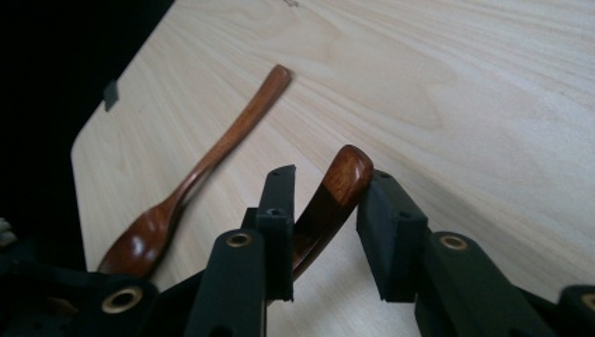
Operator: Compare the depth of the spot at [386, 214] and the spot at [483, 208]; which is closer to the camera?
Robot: The spot at [386, 214].
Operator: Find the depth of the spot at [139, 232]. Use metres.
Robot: About 0.196 m.
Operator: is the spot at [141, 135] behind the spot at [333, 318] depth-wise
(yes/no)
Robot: Yes.
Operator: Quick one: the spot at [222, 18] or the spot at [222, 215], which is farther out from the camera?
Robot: The spot at [222, 18].
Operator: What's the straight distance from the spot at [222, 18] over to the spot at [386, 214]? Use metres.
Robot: About 0.255 m.
